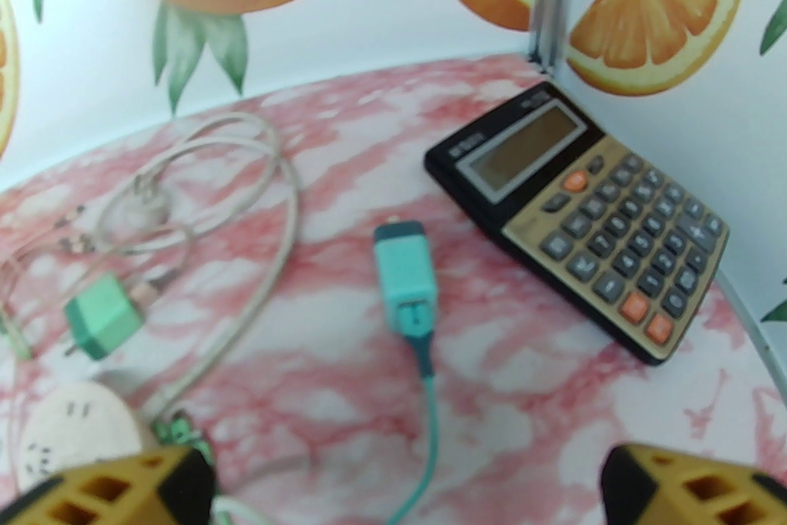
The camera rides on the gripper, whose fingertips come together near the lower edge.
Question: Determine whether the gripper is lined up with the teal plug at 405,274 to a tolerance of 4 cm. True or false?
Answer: true

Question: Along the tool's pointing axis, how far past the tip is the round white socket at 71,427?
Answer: approximately 5.6 cm

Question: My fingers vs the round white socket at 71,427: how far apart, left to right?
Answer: left: 17.8 cm

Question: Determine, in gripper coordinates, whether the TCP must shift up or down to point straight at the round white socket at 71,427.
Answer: down

